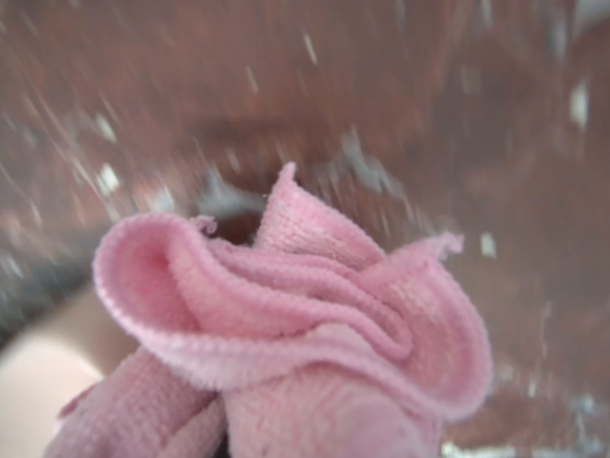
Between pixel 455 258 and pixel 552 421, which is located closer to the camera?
pixel 455 258

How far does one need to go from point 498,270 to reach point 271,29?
100 millimetres

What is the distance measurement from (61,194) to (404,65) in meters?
0.11

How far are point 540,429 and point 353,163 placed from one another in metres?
0.14

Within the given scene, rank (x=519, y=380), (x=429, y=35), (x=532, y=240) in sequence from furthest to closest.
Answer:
(x=519, y=380)
(x=532, y=240)
(x=429, y=35)

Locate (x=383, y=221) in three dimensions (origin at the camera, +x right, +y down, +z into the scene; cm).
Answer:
(2.5, -0.2, 8.8)

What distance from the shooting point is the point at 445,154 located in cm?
8.0

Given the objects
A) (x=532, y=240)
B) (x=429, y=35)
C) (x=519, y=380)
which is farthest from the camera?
(x=519, y=380)

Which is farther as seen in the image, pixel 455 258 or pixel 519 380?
pixel 519 380

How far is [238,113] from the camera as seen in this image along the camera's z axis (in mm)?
73

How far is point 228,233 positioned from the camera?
0.286 feet

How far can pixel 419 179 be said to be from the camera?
0.08 metres

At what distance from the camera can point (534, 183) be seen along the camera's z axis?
85 mm

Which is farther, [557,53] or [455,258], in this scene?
[455,258]

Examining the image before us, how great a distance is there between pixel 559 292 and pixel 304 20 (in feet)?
0.38

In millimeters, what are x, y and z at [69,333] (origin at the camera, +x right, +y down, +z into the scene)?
(-99, 41, 99)

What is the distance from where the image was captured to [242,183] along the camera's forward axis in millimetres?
81

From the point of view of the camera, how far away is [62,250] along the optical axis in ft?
0.29

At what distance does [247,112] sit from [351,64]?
1.19 inches

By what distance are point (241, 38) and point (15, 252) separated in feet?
0.36

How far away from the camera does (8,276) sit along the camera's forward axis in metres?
0.09

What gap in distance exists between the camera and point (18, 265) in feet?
0.29

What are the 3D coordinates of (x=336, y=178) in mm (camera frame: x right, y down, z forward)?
(9, -14, 82)
